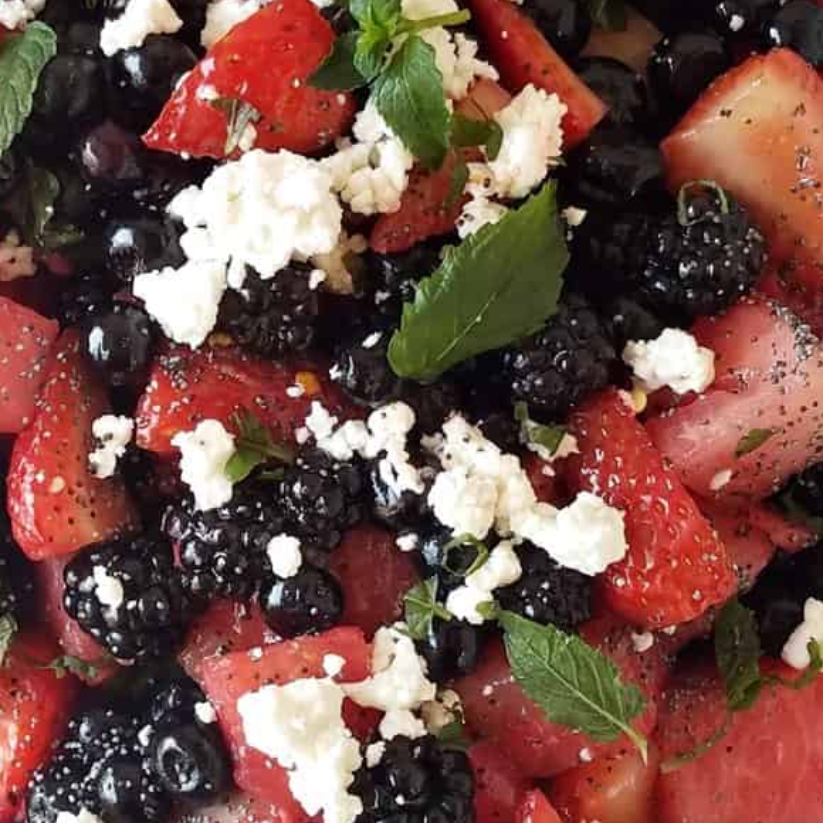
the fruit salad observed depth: 19.3 in
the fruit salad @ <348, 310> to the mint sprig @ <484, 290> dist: 1.2 in
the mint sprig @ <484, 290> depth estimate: 18.4 in
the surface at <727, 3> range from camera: 19.6 in
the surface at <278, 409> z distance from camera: 19.0 in
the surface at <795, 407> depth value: 19.1 in
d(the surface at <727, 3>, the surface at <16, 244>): 4.7 in
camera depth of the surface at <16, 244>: 19.6 in
